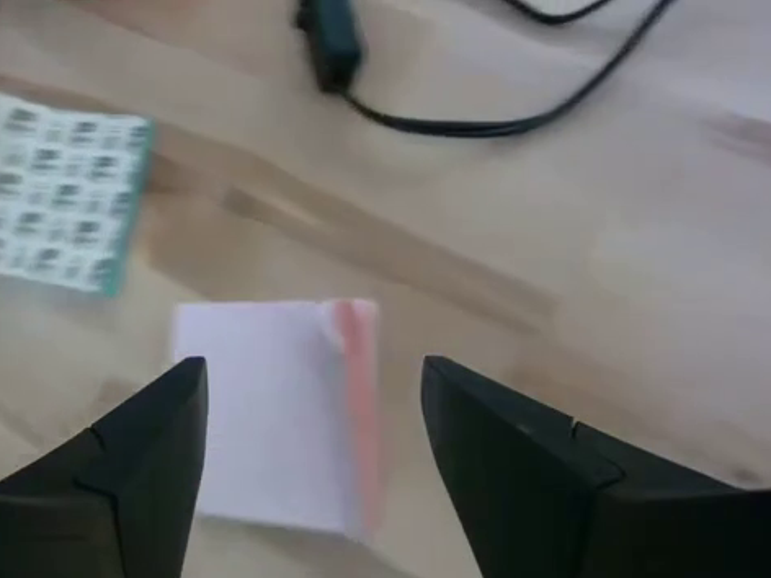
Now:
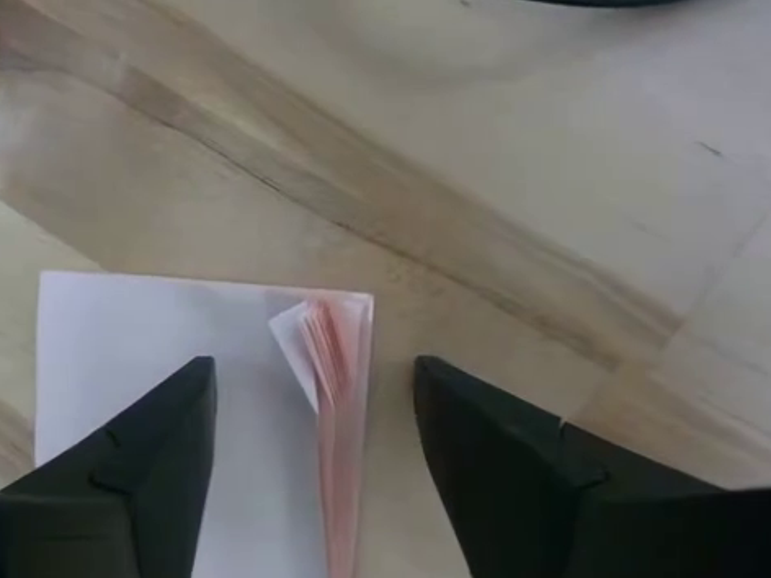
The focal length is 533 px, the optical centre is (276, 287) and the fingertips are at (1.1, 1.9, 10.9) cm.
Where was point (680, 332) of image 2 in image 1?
[559, 308]
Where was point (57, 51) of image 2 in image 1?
[186, 183]
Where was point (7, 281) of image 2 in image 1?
[153, 315]
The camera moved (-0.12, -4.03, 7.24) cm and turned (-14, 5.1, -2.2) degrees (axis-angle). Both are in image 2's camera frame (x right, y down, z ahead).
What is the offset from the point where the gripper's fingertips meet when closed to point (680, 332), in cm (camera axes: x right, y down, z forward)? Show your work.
In image 1: (559, 308)
Lens distortion: small
Corrected for the turn = (559, 308) rotated by (14, -5.1, 2.2) degrees = (506, 188)
Disparity in x = 506 - 680 = -174 px
Pixels from centre = 506 - 276 = 230 px
Depth = (focal length * move right - pixels from centre * move ahead) / disparity = (533 * (-0.12) - 230 * 7.24) / (-174) = (-63.96 - 1665.2) / (-174) = -1729.16 / (-174) = 9.9 cm
Right of the camera = (x - centre x) * depth / focal length = (680 - 276) * 9.9 / 533 = 7.5 cm
Down from the camera = (y - centre y) * depth / focal length = (332 - 287) * 9.9 / 533 = 0.8 cm
Offset = (right, down, depth) - fingertips = (7.5, 0.8, 9.9) - (1.1, 1.9, 10.9) = (6.4, -1.1, -1.0) cm
Would the fingertips close on that exact spot? no
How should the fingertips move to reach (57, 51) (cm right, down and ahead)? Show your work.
In image 1: (186, 183)
Lens distortion: small
Corrected for the turn = (186, 183) rotated by (14, -5.1, 2.2) degrees = (133, 29)
Disparity in x = 133 - 57 = 76 px
Pixels from centre = 133 - 276 = -143 px
Depth = (focal length * move right - pixels from centre * move ahead) / disparity = (533 * (-0.12) - (-143) * 7.24) / 76 = (-63.96 - (-1035.32)) / 76 = 971.36 / 76 = 12.8 cm
Right of the camera = (x - centre x) * depth / focal length = (57 - 276) * 12.8 / 533 = -5.3 cm
Down from the camera = (y - centre y) * depth / focal length = (51 - 287) * 12.8 / 533 = -5.7 cm
Offset = (right, down, depth) - fingertips = (-5.3, -5.7, 12.8) - (1.1, 1.9, 10.9) = (-6.4, -7.6, 1.9) cm
Would the fingertips close on that exact spot? no
